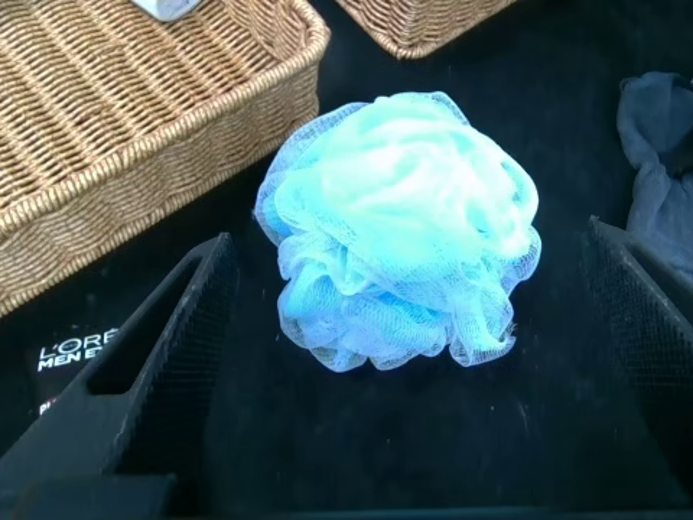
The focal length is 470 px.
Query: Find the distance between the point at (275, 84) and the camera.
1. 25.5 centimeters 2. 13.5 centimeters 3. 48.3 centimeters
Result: 1
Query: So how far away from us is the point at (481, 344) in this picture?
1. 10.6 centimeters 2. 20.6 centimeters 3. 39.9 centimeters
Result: 2
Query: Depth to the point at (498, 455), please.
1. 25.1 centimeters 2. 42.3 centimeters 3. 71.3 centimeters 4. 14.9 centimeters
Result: 1
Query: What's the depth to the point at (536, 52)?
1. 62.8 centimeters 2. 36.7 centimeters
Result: 2
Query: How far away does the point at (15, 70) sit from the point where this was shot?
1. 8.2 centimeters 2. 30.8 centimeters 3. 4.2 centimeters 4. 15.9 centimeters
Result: 2
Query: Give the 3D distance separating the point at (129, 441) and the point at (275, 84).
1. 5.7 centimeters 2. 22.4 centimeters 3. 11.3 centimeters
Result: 2
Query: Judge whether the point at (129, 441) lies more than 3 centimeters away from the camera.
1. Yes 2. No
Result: 1
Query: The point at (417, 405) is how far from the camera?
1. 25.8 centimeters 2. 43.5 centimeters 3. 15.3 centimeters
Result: 1
